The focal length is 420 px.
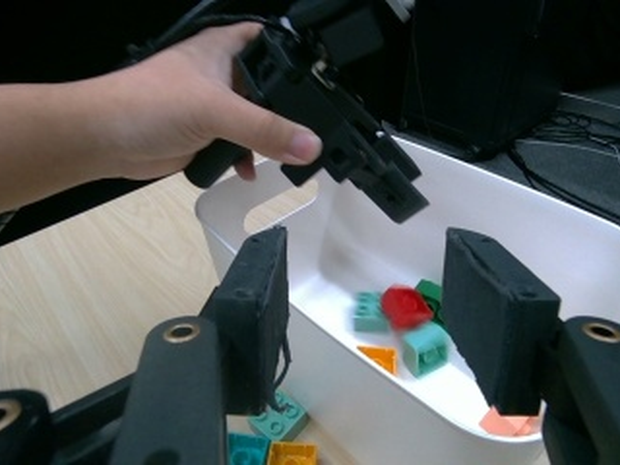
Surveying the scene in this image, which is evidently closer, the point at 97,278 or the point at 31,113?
the point at 31,113

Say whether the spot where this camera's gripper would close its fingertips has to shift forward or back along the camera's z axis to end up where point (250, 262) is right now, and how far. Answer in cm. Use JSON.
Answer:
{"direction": "back", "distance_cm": 2.7}

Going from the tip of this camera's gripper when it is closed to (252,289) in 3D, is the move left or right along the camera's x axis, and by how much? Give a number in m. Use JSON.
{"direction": "left", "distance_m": 0.024}

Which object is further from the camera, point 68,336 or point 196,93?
point 68,336

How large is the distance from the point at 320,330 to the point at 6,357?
1.102 feet

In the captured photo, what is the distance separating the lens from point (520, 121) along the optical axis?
181.4 cm

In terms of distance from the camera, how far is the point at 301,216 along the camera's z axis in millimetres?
393

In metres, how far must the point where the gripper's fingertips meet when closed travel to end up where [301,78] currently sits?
0.13

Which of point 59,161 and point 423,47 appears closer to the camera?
point 59,161

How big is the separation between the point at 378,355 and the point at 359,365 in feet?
0.46

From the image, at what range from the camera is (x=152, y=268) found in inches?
18.52

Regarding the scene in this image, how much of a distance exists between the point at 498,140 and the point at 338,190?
158.1 cm

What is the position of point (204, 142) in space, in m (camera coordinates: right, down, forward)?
(-0.054, -0.047, 0.220)

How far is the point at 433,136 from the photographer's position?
1.90 m

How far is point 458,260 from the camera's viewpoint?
0.295 feet

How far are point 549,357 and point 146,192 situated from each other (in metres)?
0.59

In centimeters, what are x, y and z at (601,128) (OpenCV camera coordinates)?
(142.5, -50.7, 197.2)

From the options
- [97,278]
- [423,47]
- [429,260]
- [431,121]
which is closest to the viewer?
[429,260]

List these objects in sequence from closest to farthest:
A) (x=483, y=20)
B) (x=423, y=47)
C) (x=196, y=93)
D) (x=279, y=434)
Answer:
(x=196, y=93) → (x=279, y=434) → (x=483, y=20) → (x=423, y=47)

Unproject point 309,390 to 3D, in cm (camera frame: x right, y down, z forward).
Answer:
(0.0, 10.4, 27.8)

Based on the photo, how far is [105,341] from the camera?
0.40 meters

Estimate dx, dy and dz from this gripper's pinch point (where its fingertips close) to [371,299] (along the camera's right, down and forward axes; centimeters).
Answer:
(4.1, 5.4, 26.8)

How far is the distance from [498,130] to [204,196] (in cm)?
169.9

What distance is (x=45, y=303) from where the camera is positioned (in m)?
0.44

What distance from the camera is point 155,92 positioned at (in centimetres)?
20.4

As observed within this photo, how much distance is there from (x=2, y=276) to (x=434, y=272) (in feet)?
1.51

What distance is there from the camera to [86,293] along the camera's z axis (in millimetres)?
445
